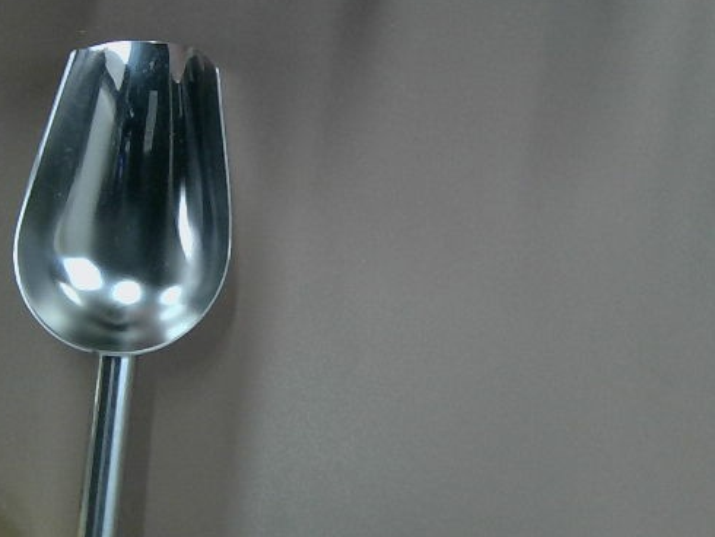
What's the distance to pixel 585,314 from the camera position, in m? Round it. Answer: Pixel 585,314 sits about 0.34m away.
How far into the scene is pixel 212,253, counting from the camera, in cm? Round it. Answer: 30cm.
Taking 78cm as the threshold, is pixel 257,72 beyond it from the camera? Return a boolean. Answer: false
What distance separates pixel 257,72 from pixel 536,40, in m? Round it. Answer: That's roughly 0.13m.
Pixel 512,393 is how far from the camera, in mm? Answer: About 349mm.
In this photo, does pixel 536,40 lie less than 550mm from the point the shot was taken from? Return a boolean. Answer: true
